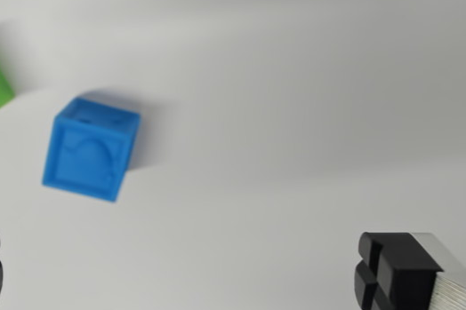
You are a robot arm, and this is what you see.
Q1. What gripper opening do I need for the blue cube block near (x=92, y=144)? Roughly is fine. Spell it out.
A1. six centimetres

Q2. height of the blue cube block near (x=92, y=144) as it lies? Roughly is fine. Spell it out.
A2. five centimetres

